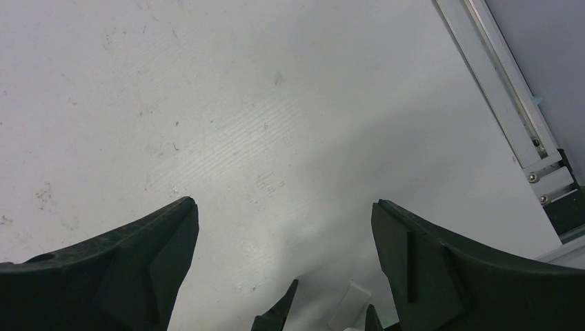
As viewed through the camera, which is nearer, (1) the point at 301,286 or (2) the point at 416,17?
(2) the point at 416,17

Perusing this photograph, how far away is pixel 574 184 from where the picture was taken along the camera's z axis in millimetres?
333

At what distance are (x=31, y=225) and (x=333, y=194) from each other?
39.3cm

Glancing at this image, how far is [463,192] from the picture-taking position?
0.33 meters

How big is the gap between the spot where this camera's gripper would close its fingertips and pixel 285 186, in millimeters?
201

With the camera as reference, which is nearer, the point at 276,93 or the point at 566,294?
the point at 566,294

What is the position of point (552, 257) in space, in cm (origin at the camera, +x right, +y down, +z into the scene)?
(29.4, 10.4, 33.2)

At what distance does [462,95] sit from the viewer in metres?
0.32

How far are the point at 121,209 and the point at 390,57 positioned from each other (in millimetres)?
368

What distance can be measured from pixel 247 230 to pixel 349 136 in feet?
0.54

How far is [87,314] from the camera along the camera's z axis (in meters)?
0.07

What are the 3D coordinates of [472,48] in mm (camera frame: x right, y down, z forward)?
(198, -126, 321)

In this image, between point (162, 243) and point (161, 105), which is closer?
point (162, 243)

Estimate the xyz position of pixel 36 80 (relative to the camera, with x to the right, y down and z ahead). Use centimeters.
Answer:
(-31.2, -10.4, 36.3)

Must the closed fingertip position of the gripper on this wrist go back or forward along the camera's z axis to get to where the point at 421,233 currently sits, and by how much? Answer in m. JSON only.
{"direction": "back", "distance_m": 0.053}

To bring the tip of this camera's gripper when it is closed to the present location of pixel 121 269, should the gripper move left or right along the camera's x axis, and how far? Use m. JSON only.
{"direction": "left", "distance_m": 0.044}

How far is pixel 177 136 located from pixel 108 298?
301mm

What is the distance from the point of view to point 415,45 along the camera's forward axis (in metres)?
0.32

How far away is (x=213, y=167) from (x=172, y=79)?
114 millimetres

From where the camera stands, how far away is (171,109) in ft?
1.16

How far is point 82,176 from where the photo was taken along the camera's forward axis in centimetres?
37.2

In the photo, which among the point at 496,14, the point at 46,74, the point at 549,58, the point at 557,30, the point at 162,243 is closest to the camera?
the point at 162,243

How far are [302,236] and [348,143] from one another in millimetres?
122

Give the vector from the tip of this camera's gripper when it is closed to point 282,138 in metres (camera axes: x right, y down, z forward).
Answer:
(-0.006, -0.049, 0.195)

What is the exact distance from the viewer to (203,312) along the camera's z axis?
378 mm

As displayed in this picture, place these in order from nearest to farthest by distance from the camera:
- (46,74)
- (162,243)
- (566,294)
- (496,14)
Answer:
(566,294)
(162,243)
(496,14)
(46,74)

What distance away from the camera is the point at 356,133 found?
33.6 centimetres
